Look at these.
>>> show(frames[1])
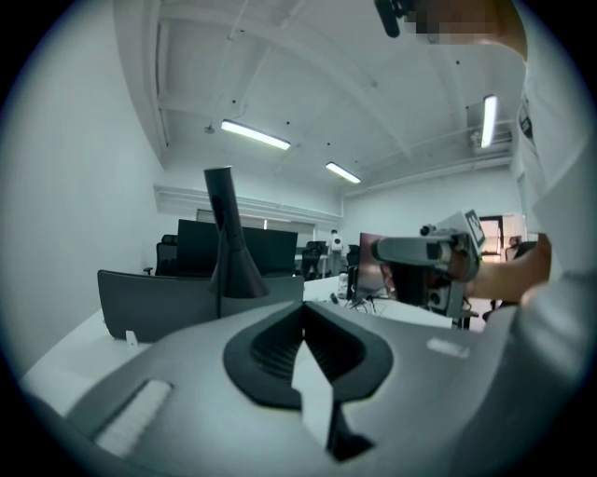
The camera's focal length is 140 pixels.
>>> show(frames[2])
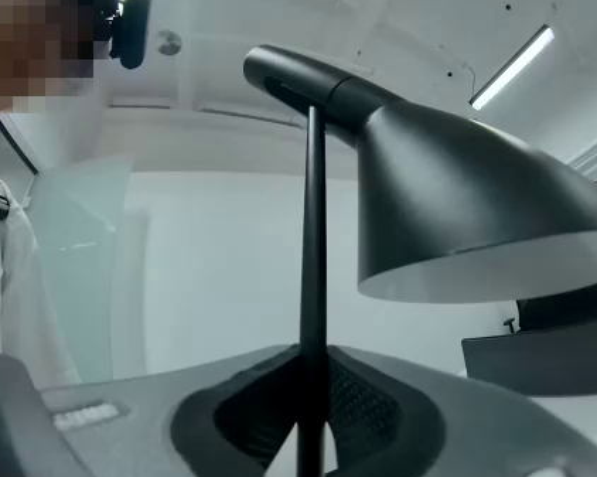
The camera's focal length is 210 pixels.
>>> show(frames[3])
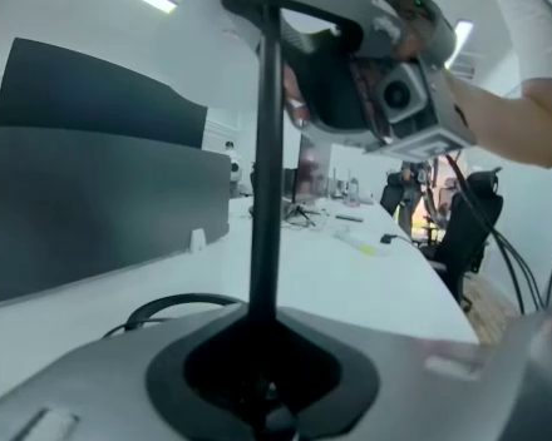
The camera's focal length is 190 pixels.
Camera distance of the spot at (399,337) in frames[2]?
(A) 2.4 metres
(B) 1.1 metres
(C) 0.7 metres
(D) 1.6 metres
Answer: (D)
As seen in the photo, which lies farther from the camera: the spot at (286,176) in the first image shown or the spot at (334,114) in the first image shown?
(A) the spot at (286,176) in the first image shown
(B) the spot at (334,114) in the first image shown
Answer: (A)
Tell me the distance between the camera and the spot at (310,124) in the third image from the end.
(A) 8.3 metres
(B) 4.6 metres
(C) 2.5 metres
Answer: (C)
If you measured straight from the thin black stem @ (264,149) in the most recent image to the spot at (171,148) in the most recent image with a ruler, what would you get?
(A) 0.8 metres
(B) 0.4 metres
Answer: (B)
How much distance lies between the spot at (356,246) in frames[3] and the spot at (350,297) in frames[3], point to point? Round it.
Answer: 0.3 metres
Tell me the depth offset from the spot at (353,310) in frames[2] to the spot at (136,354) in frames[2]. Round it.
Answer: -0.5 metres
